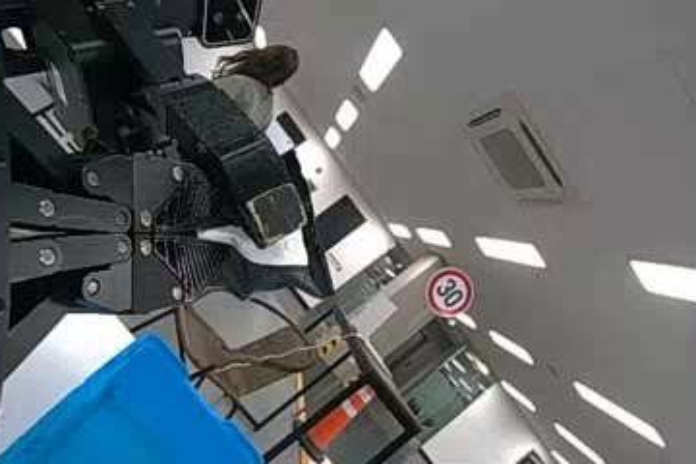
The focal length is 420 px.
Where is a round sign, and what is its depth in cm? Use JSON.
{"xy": [449, 292], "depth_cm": 380.4}
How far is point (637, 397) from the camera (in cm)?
411.4
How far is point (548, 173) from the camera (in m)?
3.095
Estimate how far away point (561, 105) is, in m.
2.576
